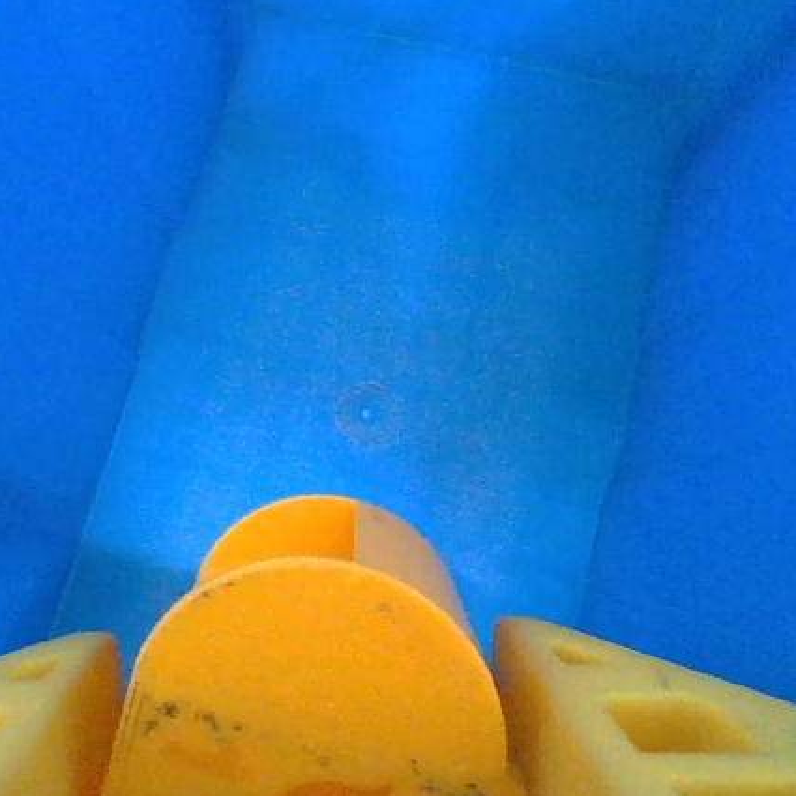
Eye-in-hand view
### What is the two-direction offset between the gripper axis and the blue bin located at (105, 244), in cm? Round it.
4 centimetres left, then 3 centimetres up

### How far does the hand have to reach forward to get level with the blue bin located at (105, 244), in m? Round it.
0.09 metres

